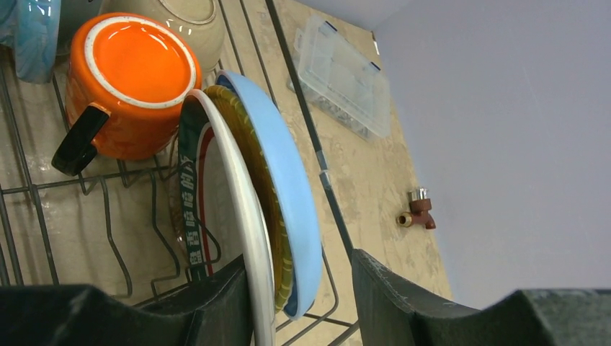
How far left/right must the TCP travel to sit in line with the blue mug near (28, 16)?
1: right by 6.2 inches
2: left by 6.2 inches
2
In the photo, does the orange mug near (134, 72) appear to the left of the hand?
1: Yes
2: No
1
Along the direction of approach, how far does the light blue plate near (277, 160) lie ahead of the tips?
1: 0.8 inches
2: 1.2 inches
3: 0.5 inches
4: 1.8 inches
2
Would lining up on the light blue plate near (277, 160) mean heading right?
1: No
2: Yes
1
